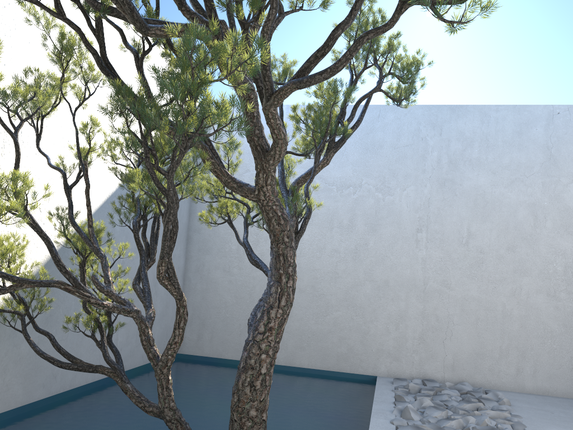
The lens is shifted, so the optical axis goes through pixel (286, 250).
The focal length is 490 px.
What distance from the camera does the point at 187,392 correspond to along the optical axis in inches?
155

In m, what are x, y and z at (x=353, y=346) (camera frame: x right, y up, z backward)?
(0.68, -0.97, -5.00)

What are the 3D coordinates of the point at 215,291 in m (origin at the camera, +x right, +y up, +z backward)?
(-0.77, -0.44, -5.35)

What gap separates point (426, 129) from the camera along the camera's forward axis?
4.98 metres

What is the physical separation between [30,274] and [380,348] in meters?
3.35

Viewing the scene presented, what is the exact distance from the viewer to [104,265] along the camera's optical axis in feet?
7.71

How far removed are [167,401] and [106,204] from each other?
2143 mm

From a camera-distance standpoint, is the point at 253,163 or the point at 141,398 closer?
the point at 141,398

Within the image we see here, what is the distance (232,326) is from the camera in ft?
17.3

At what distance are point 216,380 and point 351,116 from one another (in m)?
2.77

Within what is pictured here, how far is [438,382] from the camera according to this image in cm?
481

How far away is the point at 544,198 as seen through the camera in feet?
15.5

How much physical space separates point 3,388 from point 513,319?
4235mm

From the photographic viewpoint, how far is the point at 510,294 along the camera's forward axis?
473 centimetres

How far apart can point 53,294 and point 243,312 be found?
2243 millimetres

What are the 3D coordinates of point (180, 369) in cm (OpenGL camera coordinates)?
(-103, -115, -481)

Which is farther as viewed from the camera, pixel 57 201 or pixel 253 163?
pixel 253 163

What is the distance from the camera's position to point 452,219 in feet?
16.0

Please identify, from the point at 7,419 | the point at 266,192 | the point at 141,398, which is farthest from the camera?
the point at 7,419

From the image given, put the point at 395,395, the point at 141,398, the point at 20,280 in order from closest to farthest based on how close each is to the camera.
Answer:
1. the point at 20,280
2. the point at 141,398
3. the point at 395,395

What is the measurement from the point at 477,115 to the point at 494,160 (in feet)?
1.59

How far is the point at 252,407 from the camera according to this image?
2100 mm

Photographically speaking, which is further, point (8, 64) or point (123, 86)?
point (8, 64)
